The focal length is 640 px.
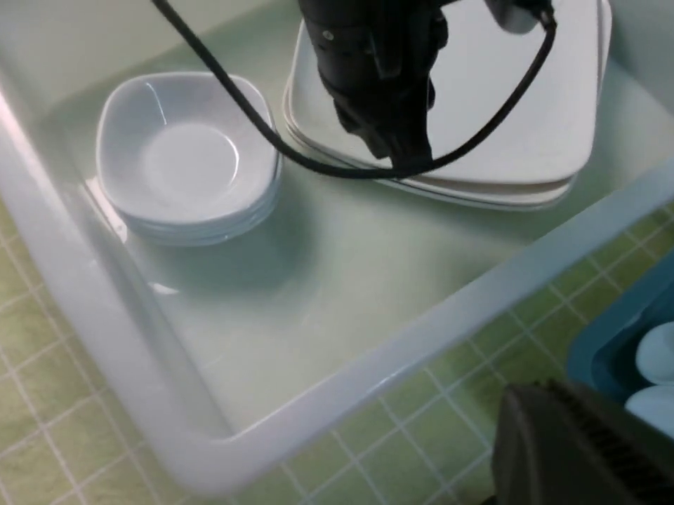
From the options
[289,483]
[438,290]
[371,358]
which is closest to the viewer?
[371,358]

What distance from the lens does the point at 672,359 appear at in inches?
17.22

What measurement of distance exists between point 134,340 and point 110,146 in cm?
18.3

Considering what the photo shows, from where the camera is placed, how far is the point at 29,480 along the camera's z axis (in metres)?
0.410

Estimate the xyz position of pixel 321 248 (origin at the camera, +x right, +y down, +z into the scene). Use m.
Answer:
(-0.012, -0.003, 0.487)

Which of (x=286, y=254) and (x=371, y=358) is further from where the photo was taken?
(x=286, y=254)

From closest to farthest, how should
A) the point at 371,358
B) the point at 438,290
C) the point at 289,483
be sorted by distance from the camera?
1. the point at 371,358
2. the point at 289,483
3. the point at 438,290

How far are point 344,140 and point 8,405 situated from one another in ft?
1.011

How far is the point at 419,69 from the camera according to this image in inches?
12.50

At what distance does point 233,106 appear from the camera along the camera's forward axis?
46.9cm

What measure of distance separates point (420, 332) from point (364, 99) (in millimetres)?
120

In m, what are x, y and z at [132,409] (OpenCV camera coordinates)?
(-0.097, 0.075, 0.298)

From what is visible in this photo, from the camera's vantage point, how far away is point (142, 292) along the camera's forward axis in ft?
1.507

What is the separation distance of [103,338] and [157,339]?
37 mm

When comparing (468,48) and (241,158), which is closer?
(241,158)

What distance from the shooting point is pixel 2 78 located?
402mm

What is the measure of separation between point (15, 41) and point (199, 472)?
1.184ft

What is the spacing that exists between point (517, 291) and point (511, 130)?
21.3cm

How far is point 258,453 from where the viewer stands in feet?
0.950

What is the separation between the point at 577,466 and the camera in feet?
0.286

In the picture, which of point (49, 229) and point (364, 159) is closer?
point (49, 229)

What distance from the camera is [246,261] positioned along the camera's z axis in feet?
1.578

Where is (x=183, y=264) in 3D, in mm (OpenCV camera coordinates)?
(-116, 9, 479)
